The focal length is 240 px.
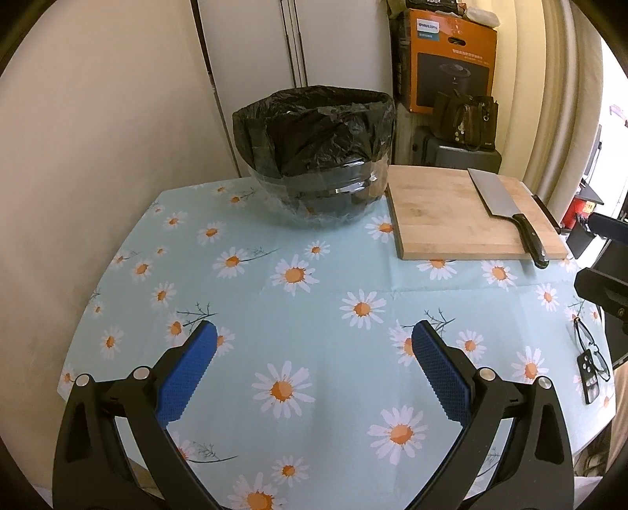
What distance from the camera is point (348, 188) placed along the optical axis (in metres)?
0.312

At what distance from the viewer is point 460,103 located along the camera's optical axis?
2.156 ft

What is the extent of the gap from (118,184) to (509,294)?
82.7 cm

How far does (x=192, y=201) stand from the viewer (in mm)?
504

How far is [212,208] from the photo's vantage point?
0.469 m

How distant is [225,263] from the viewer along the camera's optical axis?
35.8 cm

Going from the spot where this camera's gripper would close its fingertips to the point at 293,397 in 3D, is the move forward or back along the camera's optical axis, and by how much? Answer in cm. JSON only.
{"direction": "forward", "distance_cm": 8.8}

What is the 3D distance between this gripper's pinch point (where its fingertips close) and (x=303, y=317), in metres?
0.157

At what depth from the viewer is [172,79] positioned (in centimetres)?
57.2

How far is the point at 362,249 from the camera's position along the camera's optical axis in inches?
13.50

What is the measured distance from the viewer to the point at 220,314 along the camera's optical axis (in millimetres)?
296

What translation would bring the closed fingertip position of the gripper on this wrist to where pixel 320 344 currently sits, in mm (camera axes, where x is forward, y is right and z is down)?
(126, 8, 65)

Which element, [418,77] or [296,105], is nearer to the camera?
[296,105]

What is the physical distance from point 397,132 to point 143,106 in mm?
1234

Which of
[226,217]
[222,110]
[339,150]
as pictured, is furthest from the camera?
[222,110]

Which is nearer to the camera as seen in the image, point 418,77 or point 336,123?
point 336,123

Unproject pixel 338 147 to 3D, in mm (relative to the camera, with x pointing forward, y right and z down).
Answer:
(245, 27, -118)

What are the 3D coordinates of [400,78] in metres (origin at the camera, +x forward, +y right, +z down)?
(0.949, 0.450, -0.917)

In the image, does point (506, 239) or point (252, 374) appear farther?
point (506, 239)

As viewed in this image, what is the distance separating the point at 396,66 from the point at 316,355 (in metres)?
1.358

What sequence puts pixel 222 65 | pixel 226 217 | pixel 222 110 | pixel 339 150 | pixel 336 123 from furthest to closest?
pixel 222 110, pixel 222 65, pixel 226 217, pixel 339 150, pixel 336 123

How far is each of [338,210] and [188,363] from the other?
299mm

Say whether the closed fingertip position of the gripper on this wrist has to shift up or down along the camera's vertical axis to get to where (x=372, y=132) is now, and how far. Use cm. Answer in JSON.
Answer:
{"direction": "up", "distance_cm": 18.2}

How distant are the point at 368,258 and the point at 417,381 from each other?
0.177 meters

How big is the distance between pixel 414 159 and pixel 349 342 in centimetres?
108.2

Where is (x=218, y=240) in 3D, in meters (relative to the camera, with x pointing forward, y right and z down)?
(0.394, -0.164, -0.025)

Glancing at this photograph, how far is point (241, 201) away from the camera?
0.468 meters
